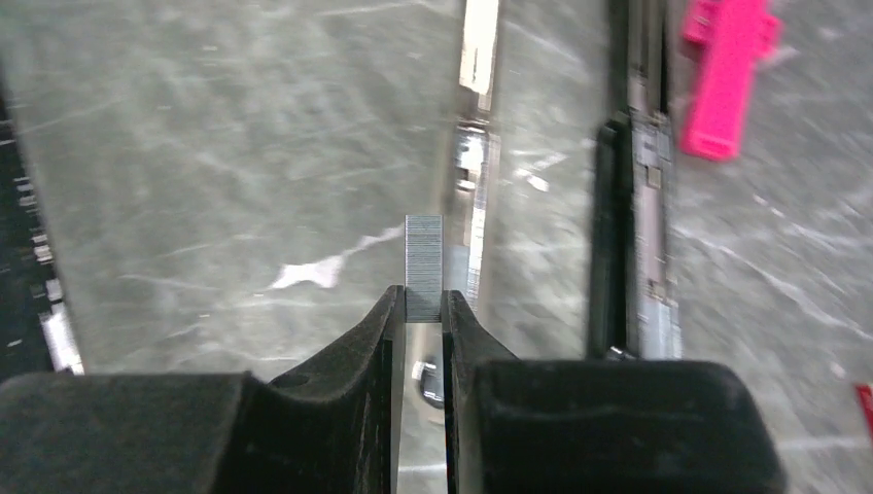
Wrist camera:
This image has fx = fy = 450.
1. distance from camera to the grey ribbed strip? In inches, please.
Approximately 6 in.
2. More than 1 in wide: is that true of the grey ribbed strip? Return a boolean.
false
